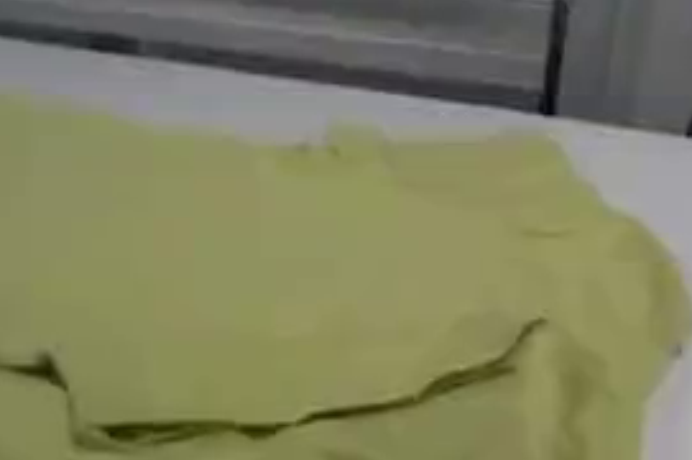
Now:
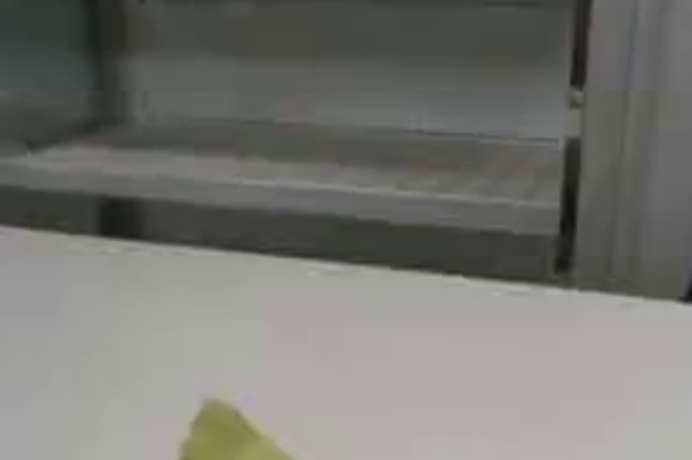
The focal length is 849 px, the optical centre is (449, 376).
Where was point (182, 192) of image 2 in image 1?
[171, 33]
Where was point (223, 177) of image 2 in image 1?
[213, 19]
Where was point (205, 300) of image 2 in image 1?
[192, 106]
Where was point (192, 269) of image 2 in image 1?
[180, 82]
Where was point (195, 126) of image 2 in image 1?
out of view
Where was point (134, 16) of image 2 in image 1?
out of view
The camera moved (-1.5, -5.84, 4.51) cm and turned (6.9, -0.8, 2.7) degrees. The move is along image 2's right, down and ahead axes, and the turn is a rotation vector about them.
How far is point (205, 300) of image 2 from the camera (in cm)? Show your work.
Same point in image 1: (192, 106)
Lens distortion: small
With the camera's turn undone = (192, 106) rotated by (-6.9, 0.8, -2.7) degrees = (203, 227)
Shift in y = 227 - 300 = -73 px
Pixels from centre = 227 - 376 = -149 px
Depth = (focal length × move down - pixels from centre × move ahead) / shift = (849 × (-5.84) - (-149) × 4.51) / (-73) = (-4958.16 - (-671.99)) / (-73) = -4286.17 / (-73) = 58.7 cm
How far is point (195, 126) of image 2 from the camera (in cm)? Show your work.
Same point in image 1: out of view, so can't triangulate
Depth by eye ≈ 149.6 cm
